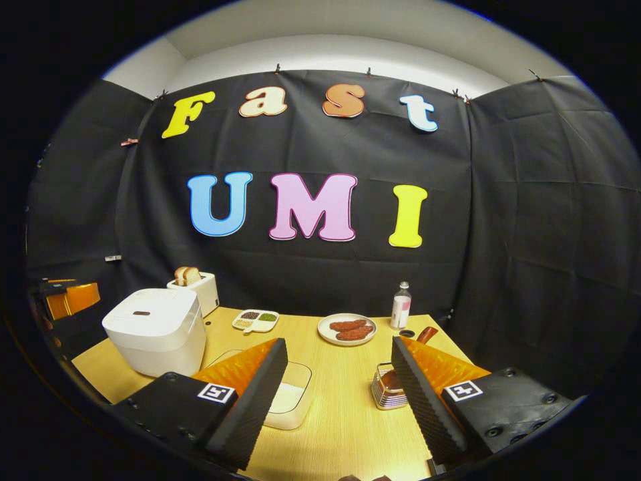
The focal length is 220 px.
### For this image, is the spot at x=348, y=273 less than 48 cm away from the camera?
No.

